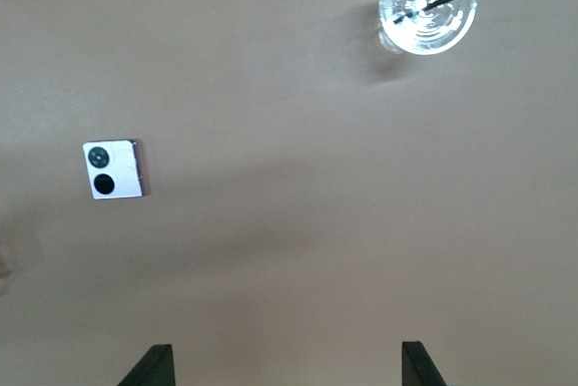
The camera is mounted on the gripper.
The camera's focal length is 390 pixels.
Does the phone measure wider than 5 cm across? Write 1 for yes and 0 for no. 1
What's the depth of the phone in this frame? Reply in plain English. Around 56.2 cm.
